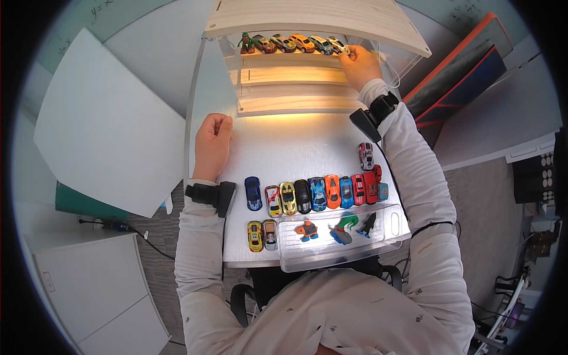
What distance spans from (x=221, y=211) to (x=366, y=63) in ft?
1.31

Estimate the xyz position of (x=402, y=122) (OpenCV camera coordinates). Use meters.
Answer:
(0.188, -0.086, 0.255)

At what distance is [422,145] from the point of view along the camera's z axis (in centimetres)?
24.1

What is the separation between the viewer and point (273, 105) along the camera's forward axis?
15.37 inches

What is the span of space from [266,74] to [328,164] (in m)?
0.24

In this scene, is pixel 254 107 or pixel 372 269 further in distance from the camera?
pixel 372 269

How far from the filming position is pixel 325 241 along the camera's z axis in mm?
363

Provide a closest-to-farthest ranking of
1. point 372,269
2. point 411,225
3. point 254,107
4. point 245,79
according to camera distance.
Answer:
point 411,225 → point 245,79 → point 254,107 → point 372,269

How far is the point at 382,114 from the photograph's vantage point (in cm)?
27.1

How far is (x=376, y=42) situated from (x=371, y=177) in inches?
19.28

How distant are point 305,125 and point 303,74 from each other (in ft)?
0.38

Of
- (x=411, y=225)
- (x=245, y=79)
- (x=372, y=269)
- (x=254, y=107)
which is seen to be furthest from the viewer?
(x=372, y=269)

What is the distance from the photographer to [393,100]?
0.845ft

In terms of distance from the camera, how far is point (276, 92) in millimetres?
393

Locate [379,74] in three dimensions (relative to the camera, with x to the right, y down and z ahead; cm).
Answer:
(17.3, -19.1, 28.3)

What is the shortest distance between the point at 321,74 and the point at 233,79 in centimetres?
19.6

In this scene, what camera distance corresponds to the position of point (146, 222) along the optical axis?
93.1cm

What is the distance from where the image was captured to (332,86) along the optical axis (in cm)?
41.0

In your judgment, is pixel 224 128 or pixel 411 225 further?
pixel 224 128

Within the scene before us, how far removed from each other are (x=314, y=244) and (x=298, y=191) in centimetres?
12.0

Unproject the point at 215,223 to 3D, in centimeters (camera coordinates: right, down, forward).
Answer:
(-14.4, 9.7, 31.9)

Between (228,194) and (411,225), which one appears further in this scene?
(228,194)

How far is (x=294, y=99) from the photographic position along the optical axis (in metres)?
0.39
